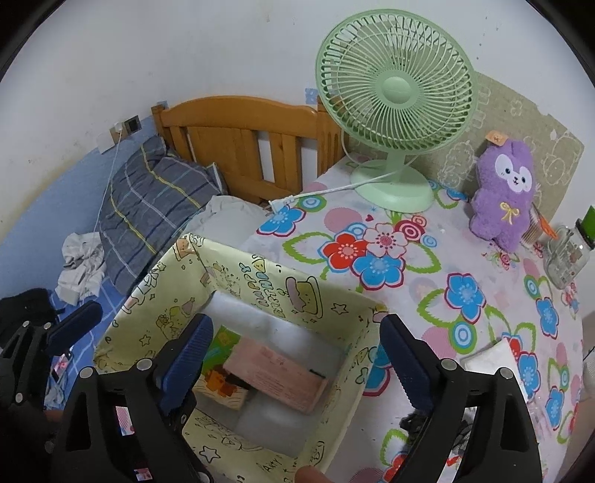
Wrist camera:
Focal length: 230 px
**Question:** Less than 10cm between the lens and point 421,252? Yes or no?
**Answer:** no

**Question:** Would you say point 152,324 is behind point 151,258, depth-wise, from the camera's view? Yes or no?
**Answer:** no

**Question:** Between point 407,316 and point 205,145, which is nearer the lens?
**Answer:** point 407,316

